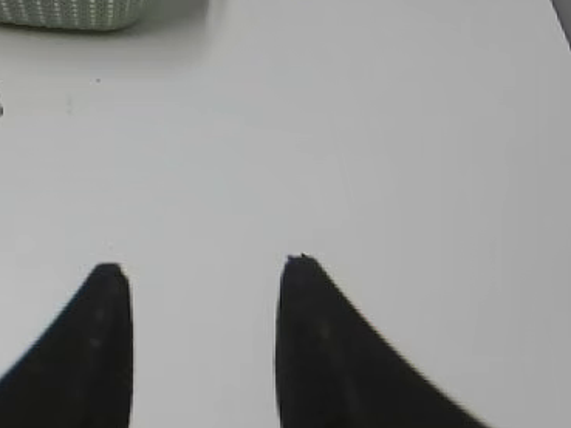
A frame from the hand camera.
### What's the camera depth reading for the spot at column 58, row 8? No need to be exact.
17 inches

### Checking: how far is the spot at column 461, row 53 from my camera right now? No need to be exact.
19 inches

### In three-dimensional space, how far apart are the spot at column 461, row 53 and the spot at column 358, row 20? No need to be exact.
3 inches

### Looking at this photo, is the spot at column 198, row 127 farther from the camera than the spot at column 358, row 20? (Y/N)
N

